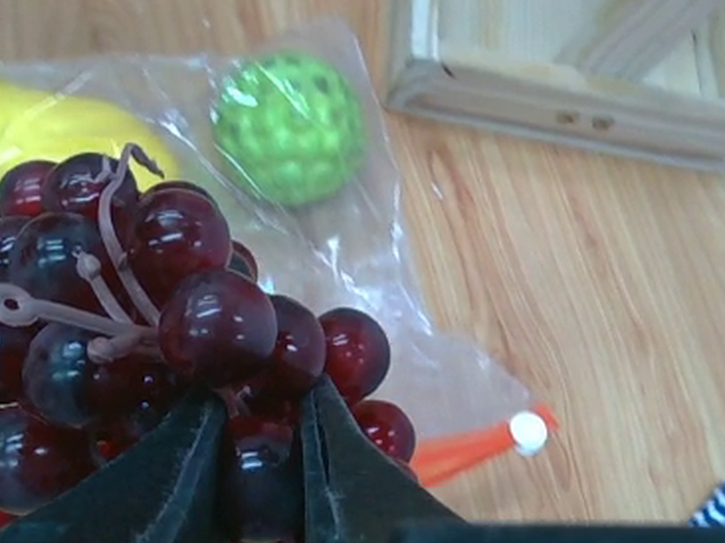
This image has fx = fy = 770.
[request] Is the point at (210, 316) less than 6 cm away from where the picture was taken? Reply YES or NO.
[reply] NO
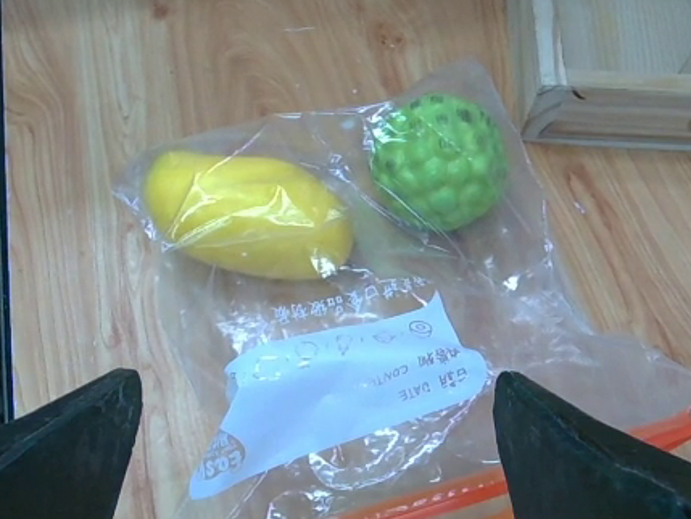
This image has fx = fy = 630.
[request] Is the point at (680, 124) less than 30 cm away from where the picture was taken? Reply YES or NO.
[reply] NO
